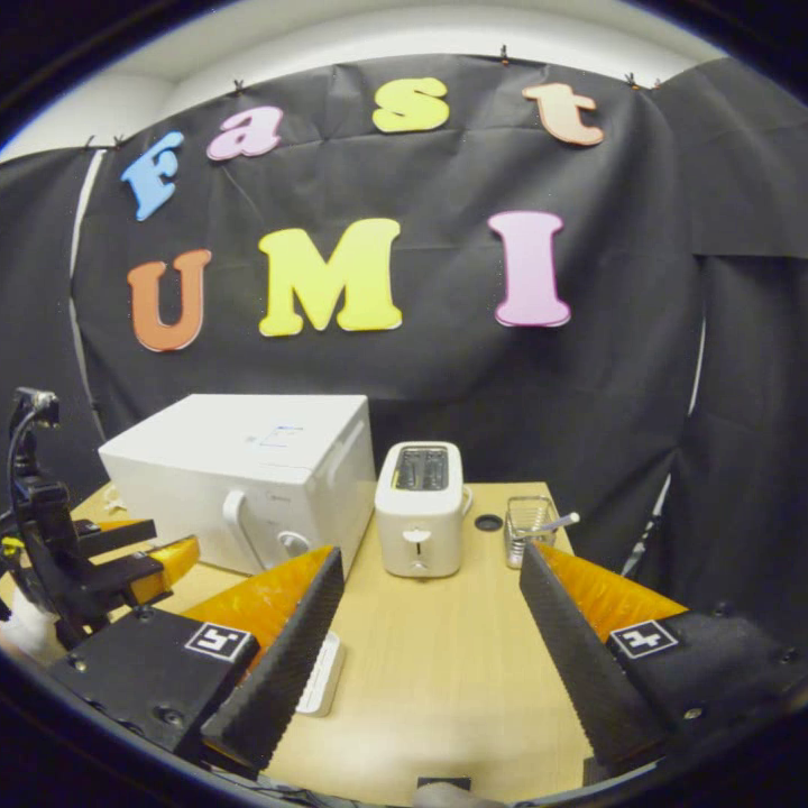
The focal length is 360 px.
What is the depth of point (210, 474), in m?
0.41
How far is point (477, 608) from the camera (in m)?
0.45
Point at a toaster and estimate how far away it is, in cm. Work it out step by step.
Pixel: (420, 505)
Edges: (375, 510), (467, 510)
Span in the image = 467 − 375 = 92 px
Physical span ≈ 13.1 cm
Depth = focal length × physical span / span in the image = 360 × 13.1 / 92 = 51.3 cm
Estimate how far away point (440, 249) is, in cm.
73.5
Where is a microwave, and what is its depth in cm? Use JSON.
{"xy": [247, 473], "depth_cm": 40.3}
